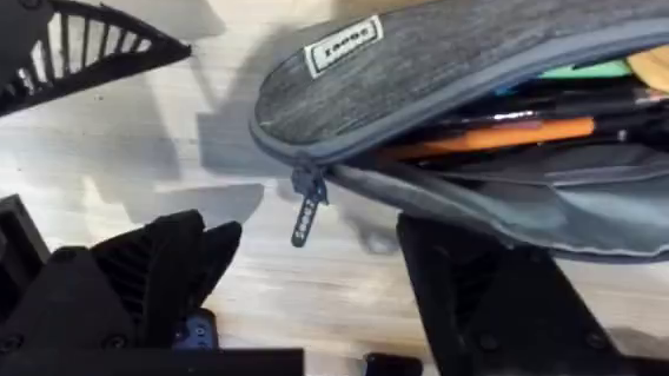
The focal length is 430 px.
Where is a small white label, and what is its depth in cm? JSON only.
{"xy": [361, 34], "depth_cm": 19.3}
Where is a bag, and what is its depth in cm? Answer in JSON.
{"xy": [375, 79], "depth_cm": 16.6}
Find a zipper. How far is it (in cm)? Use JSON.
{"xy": [309, 183], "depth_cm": 18.7}
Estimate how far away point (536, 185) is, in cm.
21.1
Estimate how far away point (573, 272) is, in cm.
29.5
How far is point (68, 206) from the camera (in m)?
0.317
